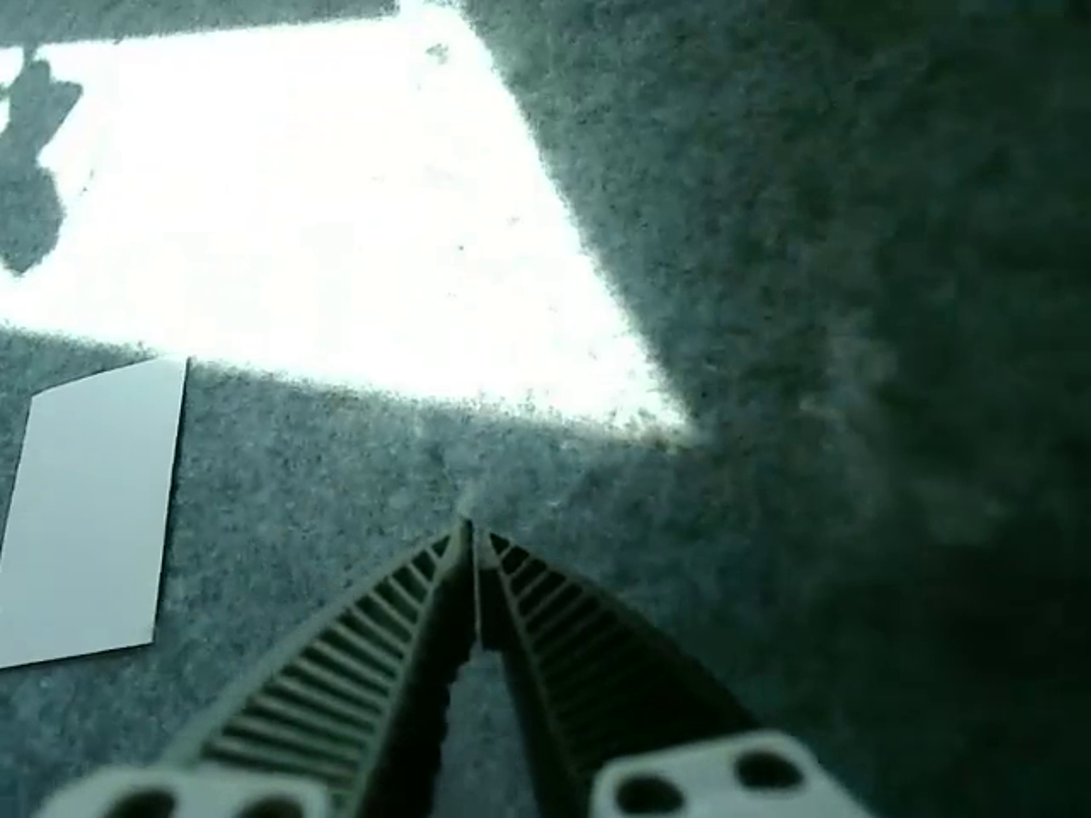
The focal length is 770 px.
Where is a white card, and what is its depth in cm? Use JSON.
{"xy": [92, 510], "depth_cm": 22.7}
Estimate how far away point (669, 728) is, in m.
0.084
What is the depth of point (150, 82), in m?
0.288
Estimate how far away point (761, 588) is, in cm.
15.1
